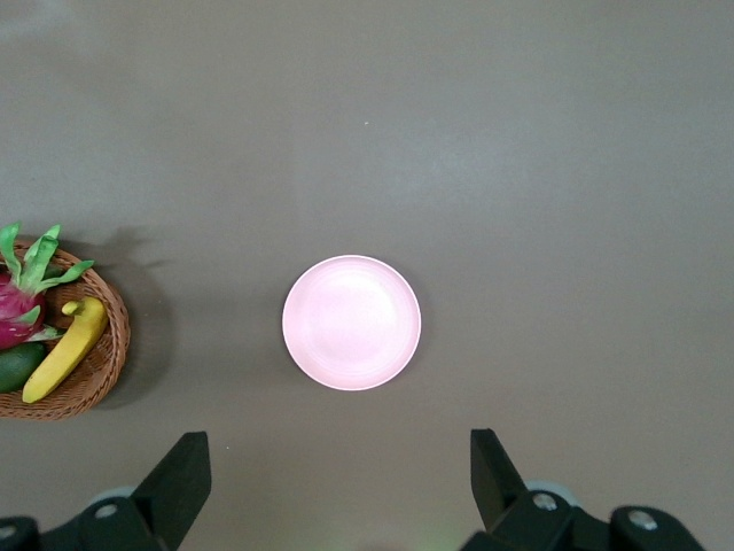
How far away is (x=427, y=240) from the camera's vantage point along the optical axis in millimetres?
645

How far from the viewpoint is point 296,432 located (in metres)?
0.682

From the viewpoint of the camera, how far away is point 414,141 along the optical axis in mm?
628

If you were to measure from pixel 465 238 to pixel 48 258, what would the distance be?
1.816 feet

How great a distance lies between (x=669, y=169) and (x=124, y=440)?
910mm

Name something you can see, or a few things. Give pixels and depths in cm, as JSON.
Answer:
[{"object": "pink plate", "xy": [350, 323], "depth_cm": 65.0}, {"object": "banana", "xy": [68, 350], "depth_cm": 60.6}]

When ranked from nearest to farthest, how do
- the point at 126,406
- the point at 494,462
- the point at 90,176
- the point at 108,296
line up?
1. the point at 494,462
2. the point at 108,296
3. the point at 90,176
4. the point at 126,406

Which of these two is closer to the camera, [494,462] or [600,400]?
[494,462]

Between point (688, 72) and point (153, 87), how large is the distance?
29.58 inches

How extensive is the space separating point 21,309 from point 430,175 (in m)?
0.569

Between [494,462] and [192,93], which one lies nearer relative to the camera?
[494,462]

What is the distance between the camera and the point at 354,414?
2.226 feet

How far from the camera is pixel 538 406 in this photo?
0.675m

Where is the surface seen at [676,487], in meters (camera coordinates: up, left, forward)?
(-0.330, -0.482, 0.692)

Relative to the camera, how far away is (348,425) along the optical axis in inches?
26.80

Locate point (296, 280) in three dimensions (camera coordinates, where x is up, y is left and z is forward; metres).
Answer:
(-0.005, 0.108, 0.656)

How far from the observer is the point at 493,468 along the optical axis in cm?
12.1

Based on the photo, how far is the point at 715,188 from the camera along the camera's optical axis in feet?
2.081
